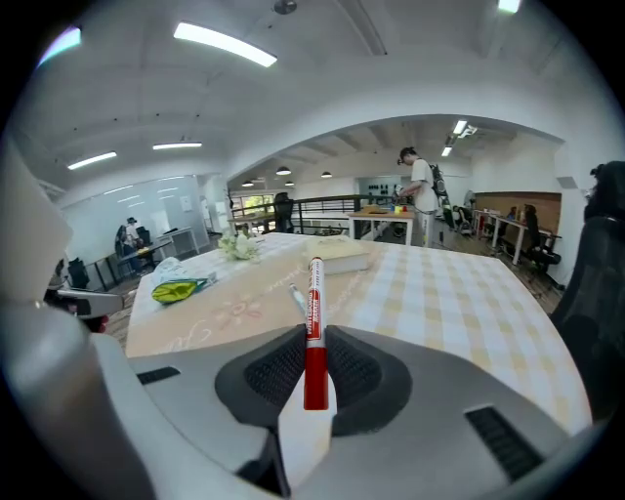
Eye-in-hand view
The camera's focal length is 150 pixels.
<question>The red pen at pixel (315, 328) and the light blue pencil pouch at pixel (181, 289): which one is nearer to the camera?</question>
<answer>the red pen</answer>
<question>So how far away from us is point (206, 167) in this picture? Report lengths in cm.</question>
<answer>~374.3 centimetres</answer>
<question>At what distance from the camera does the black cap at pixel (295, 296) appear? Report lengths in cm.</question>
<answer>~29.1 centimetres</answer>
